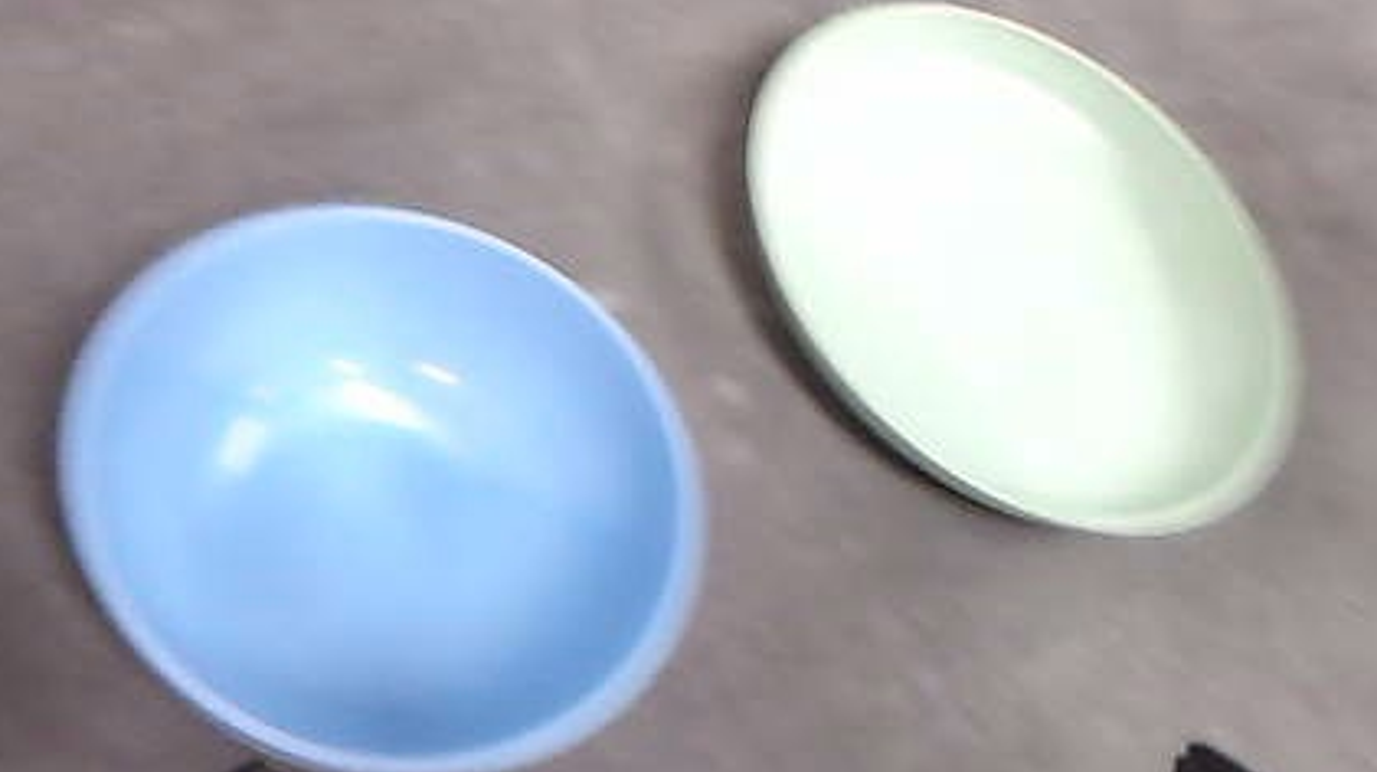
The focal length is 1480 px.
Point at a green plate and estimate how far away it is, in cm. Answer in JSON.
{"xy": [1022, 266], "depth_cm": 51.3}
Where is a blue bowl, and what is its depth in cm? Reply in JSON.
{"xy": [377, 485], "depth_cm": 37.2}
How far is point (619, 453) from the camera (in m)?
0.375
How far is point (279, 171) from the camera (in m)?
0.414
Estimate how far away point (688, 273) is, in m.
0.456
